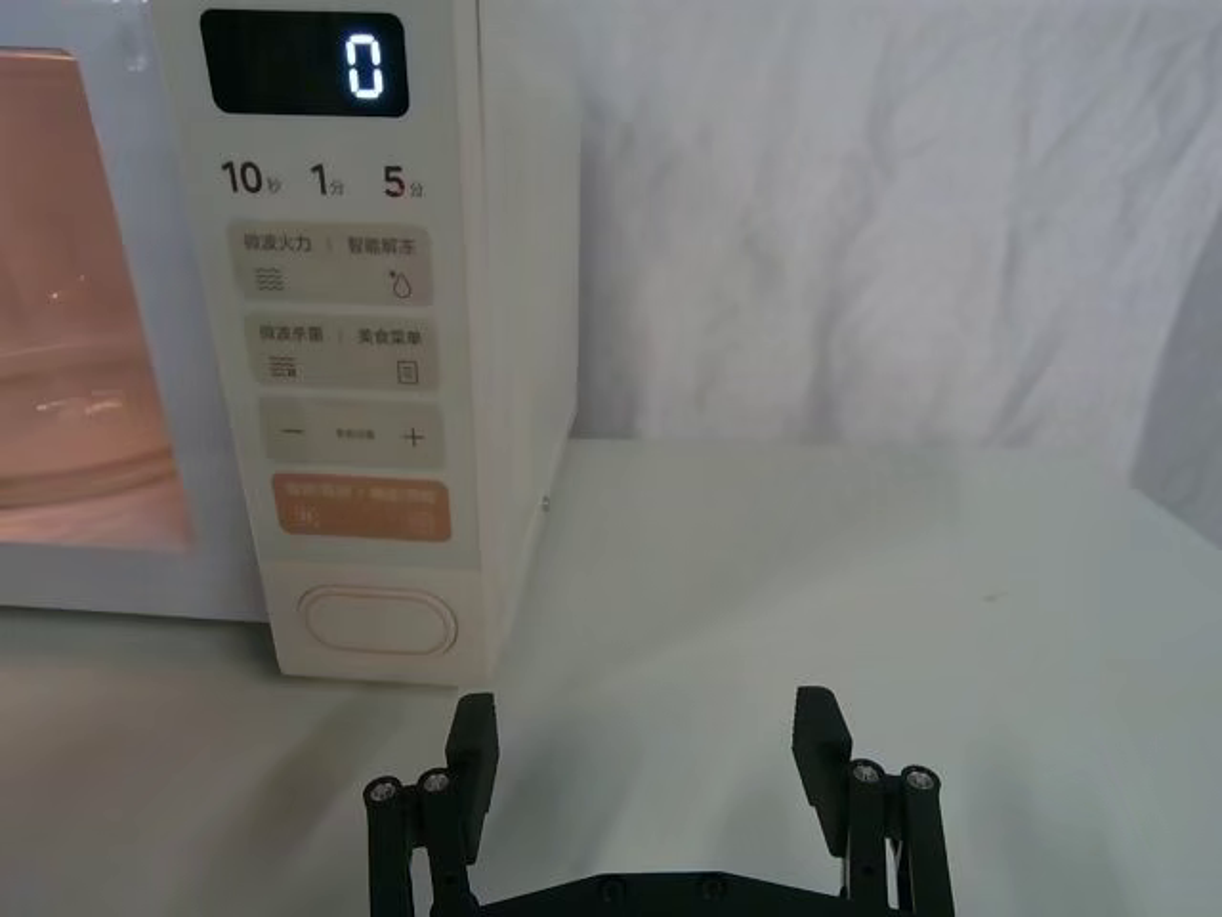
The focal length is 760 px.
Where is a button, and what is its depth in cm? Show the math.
Location: (354, 619)
Edge pixels: (301, 615), (456, 626)
Size in pixels = sqrt((456 - 301)^2 + (626 - 615)^2) = 155 px
Real size: about 5.6 cm
Distance from the camera = focal length * real size / size in pixels = 760 * 5.6 / 155 = 27.5 cm
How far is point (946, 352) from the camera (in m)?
0.58
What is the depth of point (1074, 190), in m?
0.53
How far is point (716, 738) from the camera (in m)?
0.28
